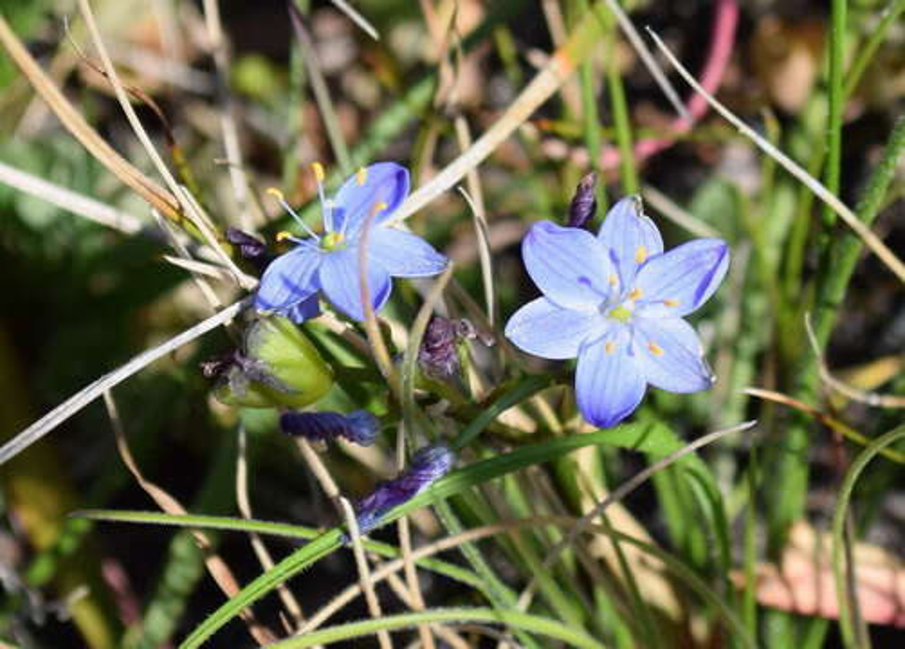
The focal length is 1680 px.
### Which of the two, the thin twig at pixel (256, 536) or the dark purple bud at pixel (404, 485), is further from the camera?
thin twig

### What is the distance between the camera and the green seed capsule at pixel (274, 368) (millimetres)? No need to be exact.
140

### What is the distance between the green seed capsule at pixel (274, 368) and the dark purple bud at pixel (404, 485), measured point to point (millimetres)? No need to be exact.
15

